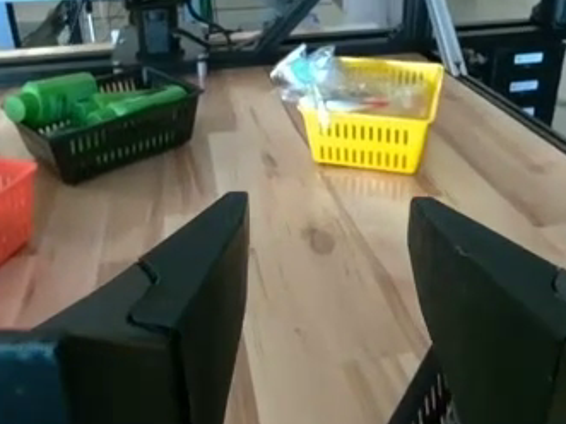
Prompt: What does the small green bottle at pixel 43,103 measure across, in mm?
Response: 39 millimetres

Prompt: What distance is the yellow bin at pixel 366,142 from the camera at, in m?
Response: 0.465 metres

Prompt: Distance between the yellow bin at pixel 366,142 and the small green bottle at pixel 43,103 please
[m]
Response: 0.276 metres

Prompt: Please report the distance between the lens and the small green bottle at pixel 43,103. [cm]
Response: 47.1 centimetres

